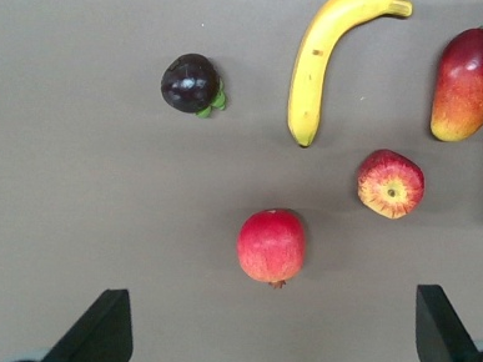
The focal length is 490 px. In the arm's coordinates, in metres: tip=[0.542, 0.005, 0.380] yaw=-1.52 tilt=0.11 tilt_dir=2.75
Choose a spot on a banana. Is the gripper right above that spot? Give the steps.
Banana: at (316, 60)
Spot straight below the gripper: (313, 110)
Gap right in the image ≈ 0.004 m
Gap up in the image ≈ 0.053 m
Image right, in the arm's axes = (cos(yaw), sin(yaw)) = (cos(-1.52), sin(-1.52)) = (0.051, -0.999)
Image up, in the arm's axes = (-sin(yaw), cos(yaw)) = (0.999, 0.051)
Move = gap right × image right + gap up × image up = 0.004 × (0.051, -0.999) + 0.053 × (0.999, 0.051) = (0.053, -0.001) m
Target = tip + move = (0.542, 0.005) + (0.053, -0.001) = (0.595, 0.004) m
Length of the move = √(0.053² + (-0.001)²) = 0.053 m
Lined up (within 0.02 m)? 0.053 ≥ 0.02, so no
